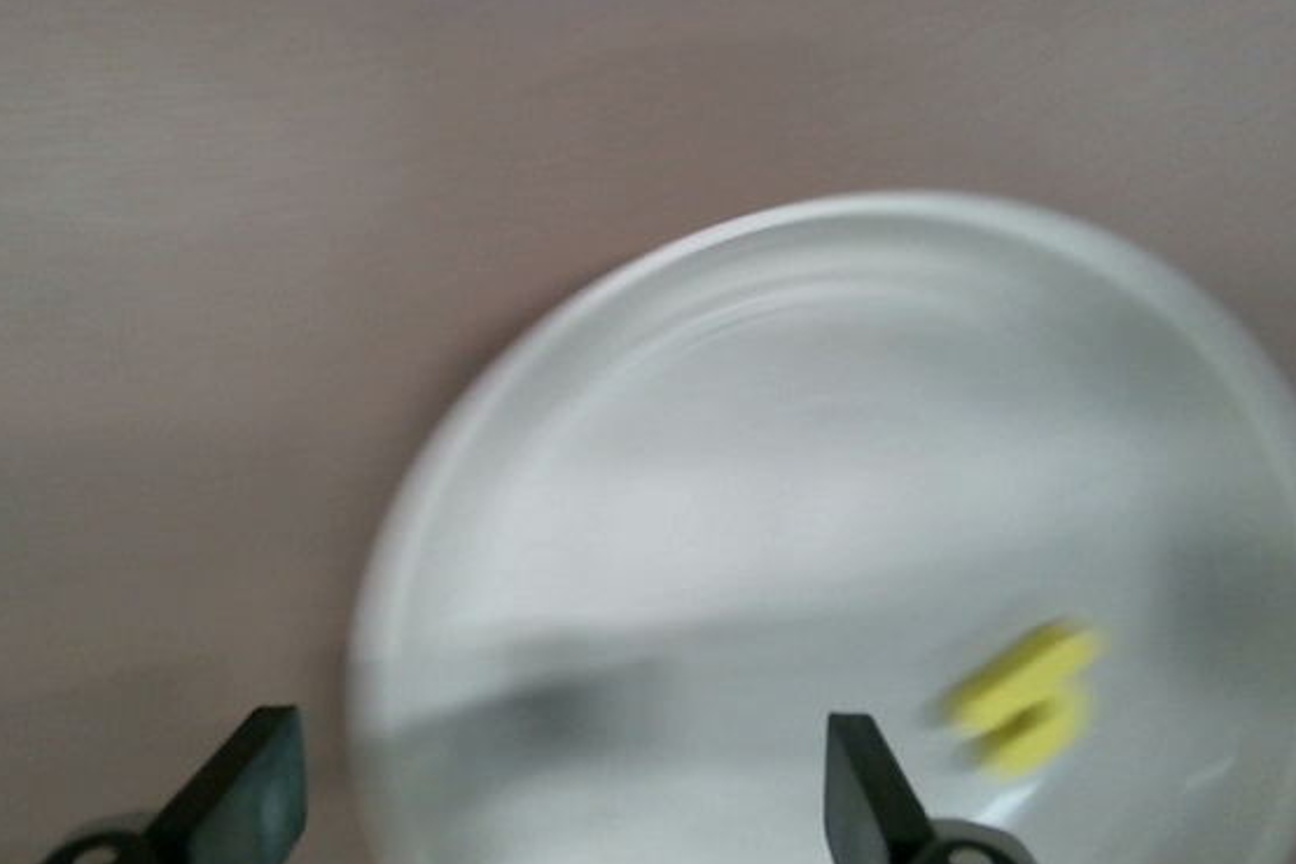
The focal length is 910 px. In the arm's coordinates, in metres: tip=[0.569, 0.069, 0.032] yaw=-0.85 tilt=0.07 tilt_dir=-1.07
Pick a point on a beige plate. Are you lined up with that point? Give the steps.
Beige plate: at (648, 449)
Where the gripper would land: (570, 664)
Gap right in the picture ~ 0.017 m
Gap up in the picture ~ 0.047 m
Picture right, in the arm's axes = (cos(yaw), sin(yaw)) = (cos(-0.85), sin(-0.85)) = (0.660, -0.751)
Picture up, in the arm's axes = (-sin(yaw), cos(yaw)) = (0.751, 0.660)
Move = gap right * picture right + gap up * picture up = 0.017 * (0.660, -0.751) + 0.047 * (0.751, 0.660) = (0.047, 0.018) m
New position = tip + move = (0.569, 0.069) + (0.047, 0.018) = (0.616, 0.087) m
Distance to move = sqrt(0.047**2 + 0.018**2) = 0.050 m
Lined up (within 0.02 m)? 0.050 >= 0.02, so no
